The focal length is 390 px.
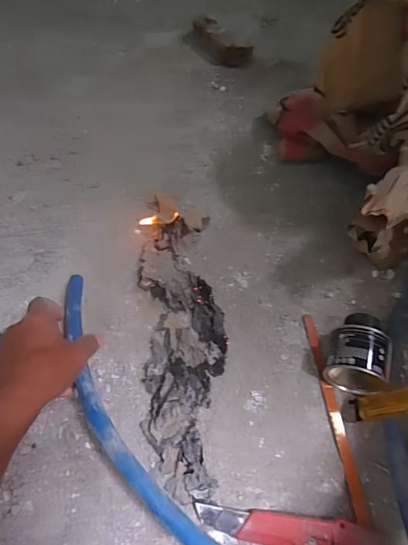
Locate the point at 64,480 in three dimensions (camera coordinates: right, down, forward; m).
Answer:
(-0.140, 0.207, 0.385)

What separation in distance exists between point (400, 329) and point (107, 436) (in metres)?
0.363

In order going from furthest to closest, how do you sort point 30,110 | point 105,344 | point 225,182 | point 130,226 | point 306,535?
point 30,110, point 225,182, point 130,226, point 105,344, point 306,535

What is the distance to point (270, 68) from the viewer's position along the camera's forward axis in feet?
2.676

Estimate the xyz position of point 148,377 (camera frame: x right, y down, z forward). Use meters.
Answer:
(-0.063, 0.120, 0.443)

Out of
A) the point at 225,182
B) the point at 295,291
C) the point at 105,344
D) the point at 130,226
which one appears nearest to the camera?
the point at 105,344

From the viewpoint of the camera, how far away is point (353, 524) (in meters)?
0.361

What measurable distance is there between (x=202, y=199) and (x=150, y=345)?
25.8 cm

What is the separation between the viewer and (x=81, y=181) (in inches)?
24.34

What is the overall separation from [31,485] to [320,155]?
60.2 cm

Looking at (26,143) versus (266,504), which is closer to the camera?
(266,504)

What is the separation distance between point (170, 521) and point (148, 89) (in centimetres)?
80.2

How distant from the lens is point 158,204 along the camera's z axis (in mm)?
587

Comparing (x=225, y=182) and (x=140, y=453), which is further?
(x=225, y=182)

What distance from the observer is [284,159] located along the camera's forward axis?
656 millimetres

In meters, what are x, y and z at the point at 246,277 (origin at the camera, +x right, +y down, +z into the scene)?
(0.058, 0.007, 0.533)

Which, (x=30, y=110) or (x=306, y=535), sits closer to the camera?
(x=306, y=535)

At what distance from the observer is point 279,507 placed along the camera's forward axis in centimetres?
37.7

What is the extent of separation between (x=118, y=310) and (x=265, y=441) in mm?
236

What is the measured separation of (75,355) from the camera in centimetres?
37.0

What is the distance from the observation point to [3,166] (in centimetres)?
63.6

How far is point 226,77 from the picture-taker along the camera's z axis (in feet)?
2.620

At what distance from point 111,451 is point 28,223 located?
0.359 metres
